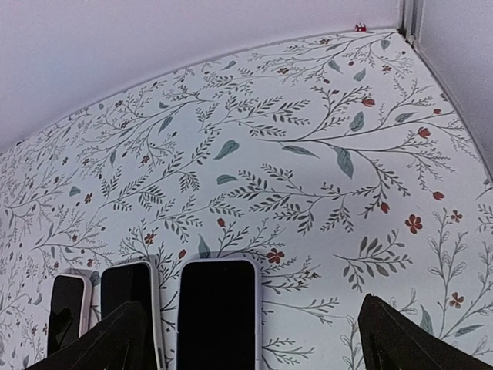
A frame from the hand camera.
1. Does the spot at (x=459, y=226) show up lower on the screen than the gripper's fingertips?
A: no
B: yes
A
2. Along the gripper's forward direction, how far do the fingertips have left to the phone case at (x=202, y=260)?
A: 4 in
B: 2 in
A
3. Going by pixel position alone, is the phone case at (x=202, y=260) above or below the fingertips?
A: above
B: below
A
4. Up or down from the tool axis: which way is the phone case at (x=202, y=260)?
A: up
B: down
B
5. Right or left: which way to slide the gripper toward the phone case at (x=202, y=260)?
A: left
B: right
A
